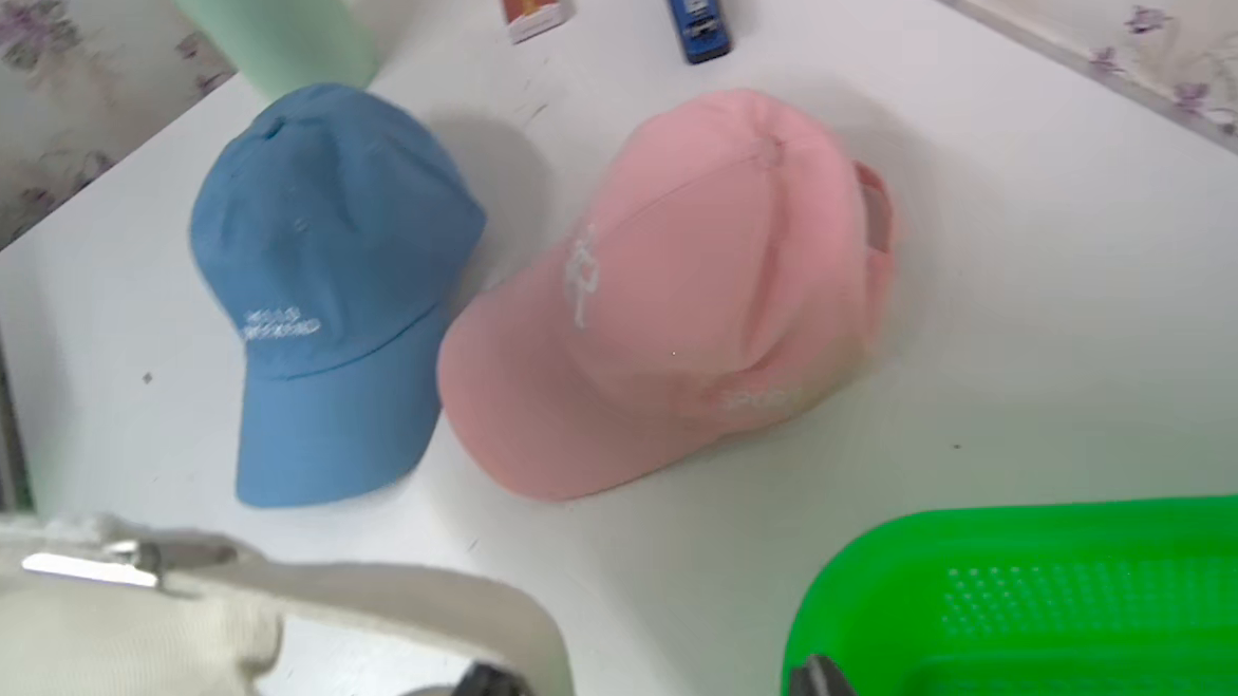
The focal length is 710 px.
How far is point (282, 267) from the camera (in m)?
0.408
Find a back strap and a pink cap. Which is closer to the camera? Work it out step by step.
Back strap: pixel (551, 647), depth ≈ 11.1 cm
Pink cap: pixel (673, 306), depth ≈ 35.0 cm
Depths: 11.1 < 35.0
Closer: back strap
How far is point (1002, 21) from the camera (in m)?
0.515
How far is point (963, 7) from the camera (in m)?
0.534
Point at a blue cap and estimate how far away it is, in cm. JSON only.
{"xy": [322, 273], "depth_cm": 41.5}
